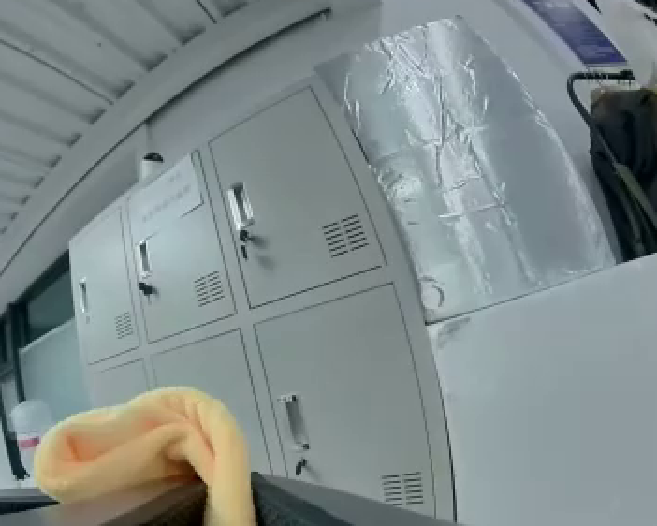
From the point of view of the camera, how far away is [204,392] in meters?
0.52

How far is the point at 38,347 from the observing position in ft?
5.68

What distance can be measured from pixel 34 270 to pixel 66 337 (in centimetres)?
85.3

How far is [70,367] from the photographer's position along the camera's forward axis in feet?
5.11

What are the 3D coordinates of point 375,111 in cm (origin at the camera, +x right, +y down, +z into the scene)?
(11.8, -34.0, 66.1)

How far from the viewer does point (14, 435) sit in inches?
66.11

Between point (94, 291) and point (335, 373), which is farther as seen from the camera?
point (94, 291)

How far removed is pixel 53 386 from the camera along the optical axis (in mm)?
1580

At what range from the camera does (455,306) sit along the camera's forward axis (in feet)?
1.78

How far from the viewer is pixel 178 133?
1.31 metres

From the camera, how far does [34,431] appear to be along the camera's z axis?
93.1 centimetres

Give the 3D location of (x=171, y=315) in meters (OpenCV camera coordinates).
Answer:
(-0.353, 0.111, 0.572)

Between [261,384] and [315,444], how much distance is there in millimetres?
152

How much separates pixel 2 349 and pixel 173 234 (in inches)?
168.71

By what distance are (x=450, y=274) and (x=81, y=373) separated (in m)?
2.43

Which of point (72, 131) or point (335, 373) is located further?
point (72, 131)

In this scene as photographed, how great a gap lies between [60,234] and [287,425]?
2.37 m

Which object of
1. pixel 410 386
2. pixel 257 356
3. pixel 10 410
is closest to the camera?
pixel 410 386

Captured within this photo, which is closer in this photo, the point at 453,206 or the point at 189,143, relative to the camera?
the point at 453,206

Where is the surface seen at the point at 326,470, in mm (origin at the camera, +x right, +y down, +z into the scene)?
(20, 368, 440)

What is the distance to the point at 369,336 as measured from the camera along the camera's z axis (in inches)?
19.06

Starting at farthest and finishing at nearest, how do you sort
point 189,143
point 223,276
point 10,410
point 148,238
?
point 10,410 > point 189,143 > point 148,238 > point 223,276

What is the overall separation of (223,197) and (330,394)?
0.46 m
